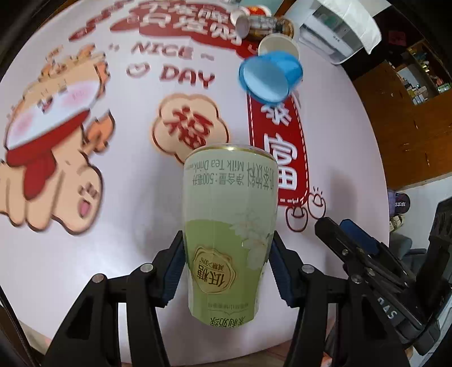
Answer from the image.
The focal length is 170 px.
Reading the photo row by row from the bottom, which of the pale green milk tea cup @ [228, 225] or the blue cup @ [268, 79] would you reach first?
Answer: the pale green milk tea cup
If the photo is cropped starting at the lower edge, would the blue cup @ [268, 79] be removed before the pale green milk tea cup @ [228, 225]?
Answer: no
